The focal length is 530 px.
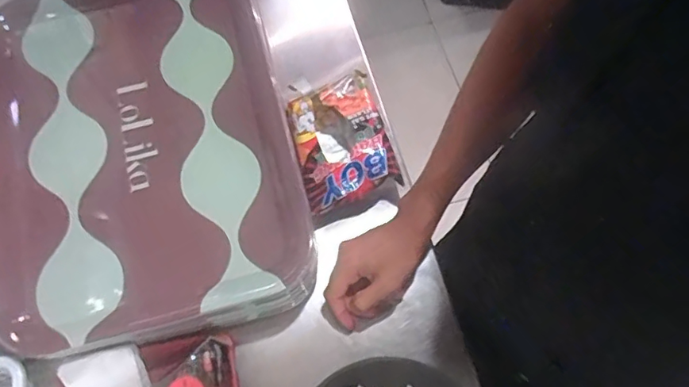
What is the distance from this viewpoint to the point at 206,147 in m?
0.587

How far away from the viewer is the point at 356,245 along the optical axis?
0.560 m

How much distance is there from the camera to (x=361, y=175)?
605mm

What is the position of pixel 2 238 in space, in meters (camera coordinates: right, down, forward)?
(-0.367, 0.048, 0.573)

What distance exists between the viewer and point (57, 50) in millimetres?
670

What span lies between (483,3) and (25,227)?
1654mm

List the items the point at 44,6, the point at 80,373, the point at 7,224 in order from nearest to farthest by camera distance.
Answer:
the point at 80,373, the point at 7,224, the point at 44,6

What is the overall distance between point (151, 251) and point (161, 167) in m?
0.095

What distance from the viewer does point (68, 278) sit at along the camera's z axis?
522 millimetres

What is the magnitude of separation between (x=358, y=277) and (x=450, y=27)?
1491 mm

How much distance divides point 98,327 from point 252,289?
0.150 m

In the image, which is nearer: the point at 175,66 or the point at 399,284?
the point at 399,284

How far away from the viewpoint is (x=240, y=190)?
0.572 m

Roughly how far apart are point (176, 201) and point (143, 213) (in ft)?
0.117

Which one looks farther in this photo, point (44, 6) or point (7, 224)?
point (44, 6)

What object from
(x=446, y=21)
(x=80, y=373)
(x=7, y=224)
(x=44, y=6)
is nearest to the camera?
(x=80, y=373)

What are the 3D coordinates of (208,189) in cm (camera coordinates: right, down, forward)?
(-14.5, -0.4, 57.0)

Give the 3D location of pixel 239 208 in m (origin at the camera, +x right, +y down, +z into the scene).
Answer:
(-0.112, 0.016, 0.567)

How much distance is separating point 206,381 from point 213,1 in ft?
1.418

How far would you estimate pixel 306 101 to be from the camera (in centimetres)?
63.2

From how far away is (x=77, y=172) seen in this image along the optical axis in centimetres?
57.9

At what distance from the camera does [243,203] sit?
569 mm

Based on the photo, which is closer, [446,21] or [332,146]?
[332,146]
